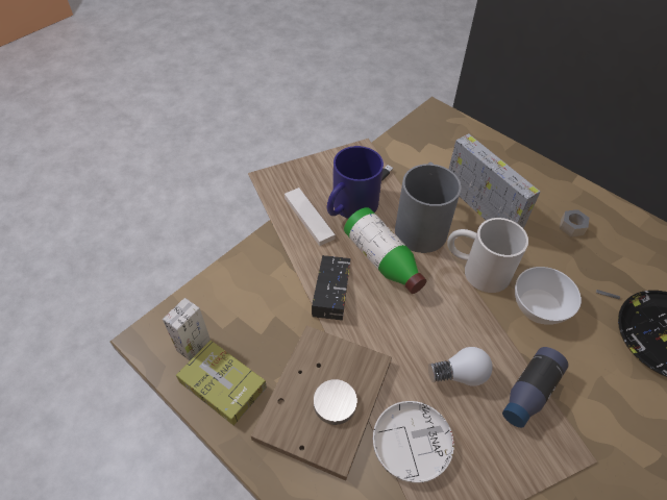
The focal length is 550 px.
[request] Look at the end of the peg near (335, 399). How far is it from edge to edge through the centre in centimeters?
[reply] 5.4 centimeters
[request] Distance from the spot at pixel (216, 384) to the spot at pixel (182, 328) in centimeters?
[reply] 8.5 centimeters
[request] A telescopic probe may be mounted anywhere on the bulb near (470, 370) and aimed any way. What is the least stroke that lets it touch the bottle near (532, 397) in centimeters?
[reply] 3.0 centimeters
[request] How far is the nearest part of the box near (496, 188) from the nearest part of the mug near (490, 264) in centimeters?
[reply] 4.4 centimeters
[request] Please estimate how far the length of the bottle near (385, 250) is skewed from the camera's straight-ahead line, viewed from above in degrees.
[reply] 36 deg
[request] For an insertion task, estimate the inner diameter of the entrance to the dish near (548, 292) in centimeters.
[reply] 8.8 centimeters
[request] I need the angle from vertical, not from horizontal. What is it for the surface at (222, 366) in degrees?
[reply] 90 deg
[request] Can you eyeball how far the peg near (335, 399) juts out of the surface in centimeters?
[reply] 1.3 centimeters
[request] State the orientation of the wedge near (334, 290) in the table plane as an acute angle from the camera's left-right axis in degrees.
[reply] 83 deg
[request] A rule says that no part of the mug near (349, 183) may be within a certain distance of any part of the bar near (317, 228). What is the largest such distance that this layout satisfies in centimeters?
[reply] 1.6 centimeters
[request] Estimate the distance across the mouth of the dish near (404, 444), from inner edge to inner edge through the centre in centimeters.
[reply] 9.5 centimeters
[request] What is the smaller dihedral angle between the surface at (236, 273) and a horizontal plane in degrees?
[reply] 0 deg
